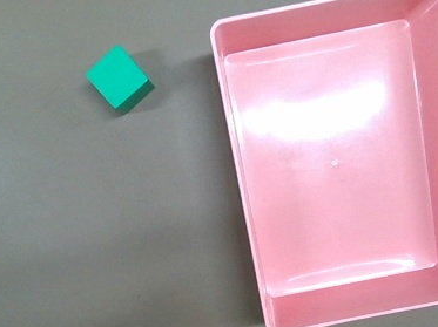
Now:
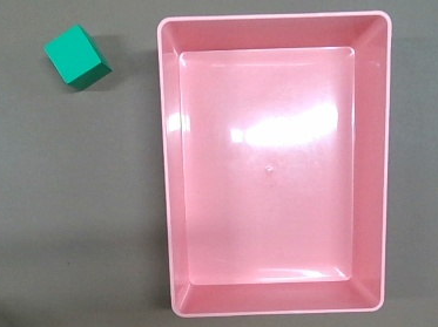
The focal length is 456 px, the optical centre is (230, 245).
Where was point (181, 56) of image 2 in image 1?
[226, 60]
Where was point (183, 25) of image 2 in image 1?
[235, 25]
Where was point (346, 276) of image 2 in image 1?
[433, 261]
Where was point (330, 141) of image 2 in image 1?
[395, 122]
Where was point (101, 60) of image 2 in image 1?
[147, 77]
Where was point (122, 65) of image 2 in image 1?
[165, 79]
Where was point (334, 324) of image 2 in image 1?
[426, 314]
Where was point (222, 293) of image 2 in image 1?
[308, 302]
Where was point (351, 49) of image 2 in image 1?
[405, 22]
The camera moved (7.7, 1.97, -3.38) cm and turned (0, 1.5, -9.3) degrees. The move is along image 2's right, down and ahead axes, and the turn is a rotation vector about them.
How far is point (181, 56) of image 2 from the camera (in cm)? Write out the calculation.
Same point in image 1: (226, 60)
Lens distortion: small
Corrected for the turn = (226, 60) rotated by (0, -1.5, 9.3) degrees = (244, 61)
Disparity in x = 244 - 181 = 63 px
Pixels from centre = 244 - 230 = 14 px
Depth = (focal length × move right - pixels from centre × move ahead) / disparity = (456 × 7.7 - 14 × (-3.38)) / 63 = (3511.2 - (-47.32)) / 63 = 3558.52 / 63 = 56.5 cm
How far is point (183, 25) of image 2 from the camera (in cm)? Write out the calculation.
Same point in image 1: (235, 25)
Lens distortion: small
Corrected for the turn = (235, 25) rotated by (0, -1.5, 9.3) degrees = (259, 28)
Disparity in x = 259 - 183 = 76 px
Pixels from centre = 259 - 230 = 29 px
Depth = (focal length × move right - pixels from centre × move ahead) / disparity = (456 × 7.7 - 29 × (-3.38)) / 76 = (3511.2 - (-98.02)) / 76 = 3609.22 / 76 = 47.5 cm
